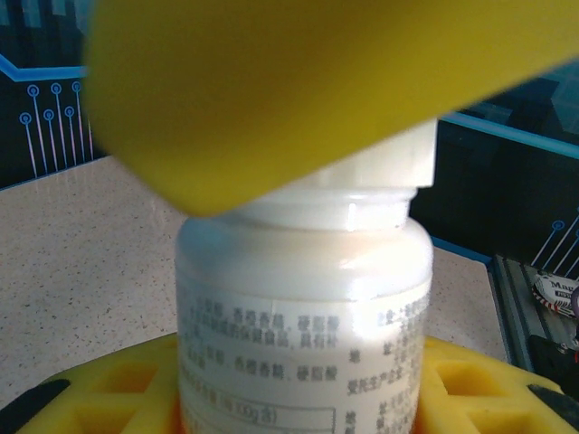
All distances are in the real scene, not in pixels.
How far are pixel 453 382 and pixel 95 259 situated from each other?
439mm

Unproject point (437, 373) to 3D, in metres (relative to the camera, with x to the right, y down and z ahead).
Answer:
(0.027, 0.029, 0.064)

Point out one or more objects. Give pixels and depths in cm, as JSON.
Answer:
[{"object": "upright white bottle", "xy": [303, 308], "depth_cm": 4.7}]

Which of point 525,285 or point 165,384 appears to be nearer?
point 165,384

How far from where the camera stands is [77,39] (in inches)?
21.85

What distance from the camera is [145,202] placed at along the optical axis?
21.68 inches

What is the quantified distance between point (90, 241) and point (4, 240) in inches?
3.62

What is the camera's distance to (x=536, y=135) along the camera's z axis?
1.778 ft

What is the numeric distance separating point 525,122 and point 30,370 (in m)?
0.69

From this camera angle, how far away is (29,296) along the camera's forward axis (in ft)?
1.16

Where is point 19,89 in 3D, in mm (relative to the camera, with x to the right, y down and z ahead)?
(-390, -184, 503)

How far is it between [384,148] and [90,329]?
370 mm

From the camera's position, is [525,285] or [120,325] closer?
[120,325]

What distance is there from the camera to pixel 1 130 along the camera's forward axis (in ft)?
1.64

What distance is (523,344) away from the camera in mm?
439

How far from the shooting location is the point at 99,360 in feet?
0.23

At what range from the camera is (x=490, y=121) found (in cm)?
55.8

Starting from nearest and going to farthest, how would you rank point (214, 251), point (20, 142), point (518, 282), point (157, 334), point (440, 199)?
point (214, 251), point (157, 334), point (20, 142), point (518, 282), point (440, 199)
